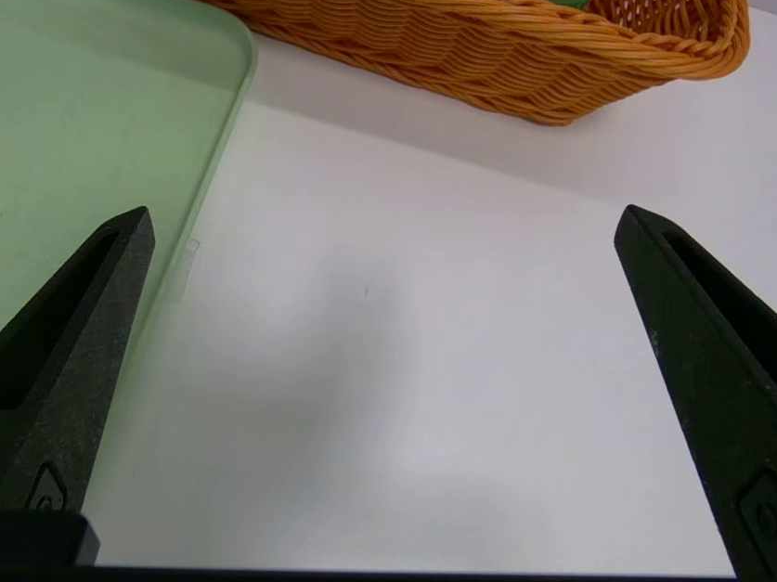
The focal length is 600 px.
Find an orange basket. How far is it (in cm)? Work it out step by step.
Location: (406, 17)
Edge pixels: (241, 19), (747, 19)
Apparent size = 747 − 241 = 506 px
Actual size ≈ 24.0 cm
Depth = focal length × actual size / apparent size = 600 × 24.0 / 506 = 28.5 cm
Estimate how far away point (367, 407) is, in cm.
24.7
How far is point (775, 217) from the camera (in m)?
0.334
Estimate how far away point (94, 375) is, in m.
0.088
